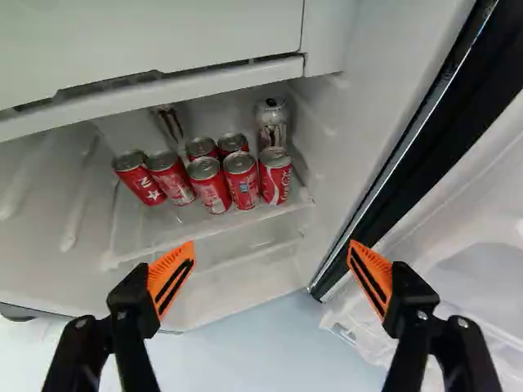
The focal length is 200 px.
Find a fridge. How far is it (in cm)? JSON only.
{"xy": [400, 90], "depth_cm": 15.6}
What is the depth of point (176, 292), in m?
0.150
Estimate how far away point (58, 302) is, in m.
0.241
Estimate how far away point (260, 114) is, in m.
0.334
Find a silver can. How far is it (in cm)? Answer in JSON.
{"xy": [271, 114], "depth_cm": 32.8}
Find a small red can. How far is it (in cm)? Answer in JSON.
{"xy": [274, 161], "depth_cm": 32.2}
